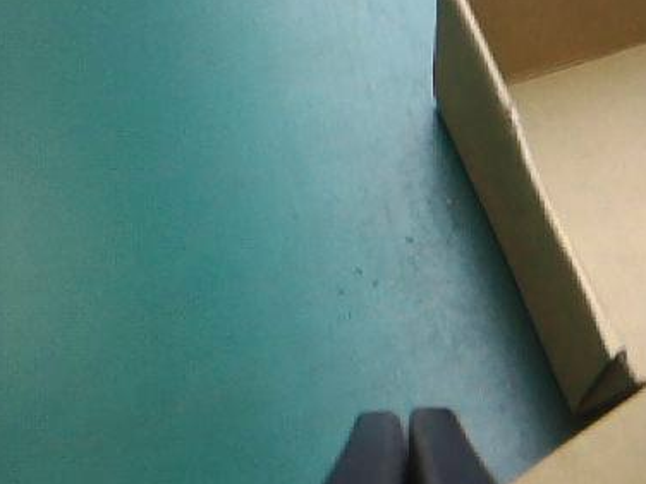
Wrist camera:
The camera is separated from the spot at pixel (203, 21) by 48.3 cm.
As the crow flies, the spot at pixel (203, 21) to the spot at pixel (177, 364) is 19.7 cm.
Seen from the camera, of the spot at pixel (371, 417) and the spot at pixel (177, 364) the further one is the spot at pixel (177, 364).
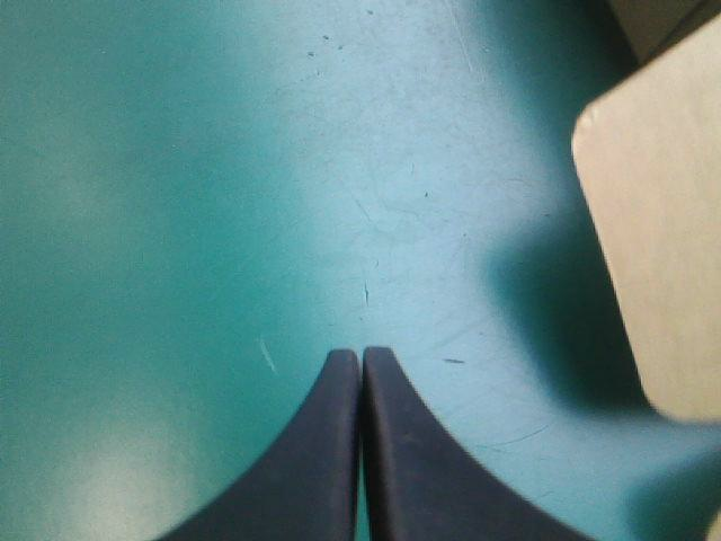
The camera is separated from the spot at pixel (391, 147) by 29.4 cm.
As the crow flies, the spot at pixel (87, 322) to the spot at pixel (179, 55) is 15.3 cm.
Seen from the camera, of the spot at pixel (285, 433) and the spot at pixel (87, 322) the further one is the spot at pixel (87, 322).
